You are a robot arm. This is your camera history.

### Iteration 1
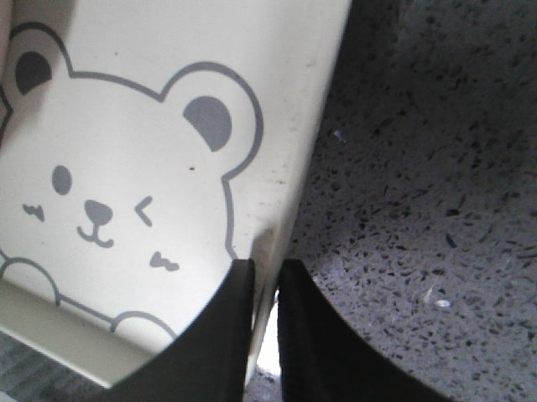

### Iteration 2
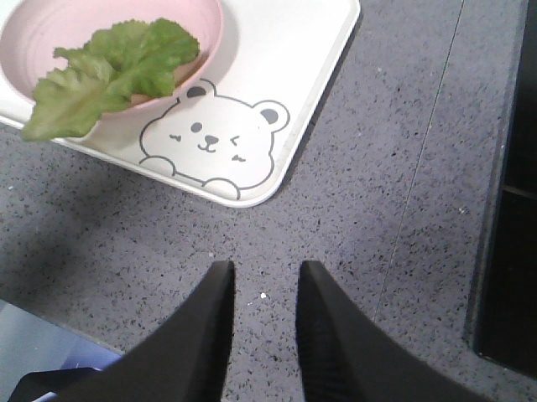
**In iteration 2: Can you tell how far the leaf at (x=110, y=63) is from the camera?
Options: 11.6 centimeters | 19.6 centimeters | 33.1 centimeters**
33.1 centimeters

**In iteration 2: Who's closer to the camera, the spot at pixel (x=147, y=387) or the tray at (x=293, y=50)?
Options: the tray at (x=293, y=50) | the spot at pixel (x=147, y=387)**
the spot at pixel (x=147, y=387)

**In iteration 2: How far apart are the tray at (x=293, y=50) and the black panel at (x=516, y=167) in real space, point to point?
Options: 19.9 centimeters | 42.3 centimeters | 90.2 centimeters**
19.9 centimeters

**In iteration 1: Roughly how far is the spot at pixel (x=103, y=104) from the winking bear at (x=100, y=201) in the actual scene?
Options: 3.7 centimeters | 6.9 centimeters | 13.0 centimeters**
3.7 centimeters

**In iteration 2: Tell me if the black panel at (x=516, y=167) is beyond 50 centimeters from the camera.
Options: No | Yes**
No

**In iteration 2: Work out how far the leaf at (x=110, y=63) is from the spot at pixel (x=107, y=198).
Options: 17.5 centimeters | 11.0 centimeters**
11.0 centimeters

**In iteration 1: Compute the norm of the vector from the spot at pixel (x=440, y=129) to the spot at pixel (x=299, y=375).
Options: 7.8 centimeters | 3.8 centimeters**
7.8 centimeters

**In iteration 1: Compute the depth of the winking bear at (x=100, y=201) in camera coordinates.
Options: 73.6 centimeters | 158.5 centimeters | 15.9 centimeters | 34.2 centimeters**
15.9 centimeters

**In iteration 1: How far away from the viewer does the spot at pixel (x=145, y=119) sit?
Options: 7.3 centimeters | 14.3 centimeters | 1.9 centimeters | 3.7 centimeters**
14.3 centimeters

